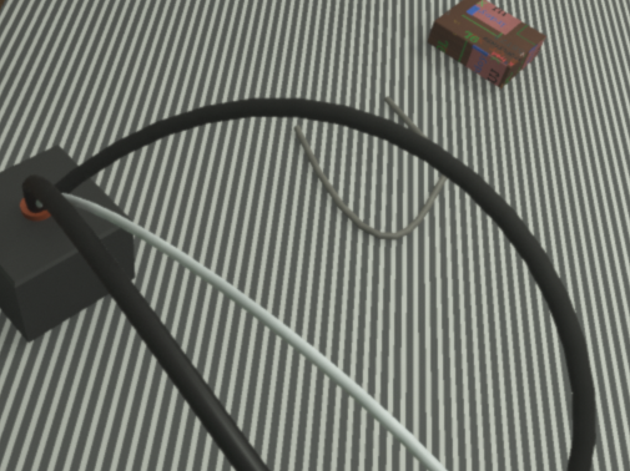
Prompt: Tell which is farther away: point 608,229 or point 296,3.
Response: point 296,3

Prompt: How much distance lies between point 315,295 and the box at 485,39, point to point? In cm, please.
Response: 34.3 centimetres

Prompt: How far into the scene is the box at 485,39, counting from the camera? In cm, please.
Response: 78.2 centimetres

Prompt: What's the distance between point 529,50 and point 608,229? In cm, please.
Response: 20.5 centimetres

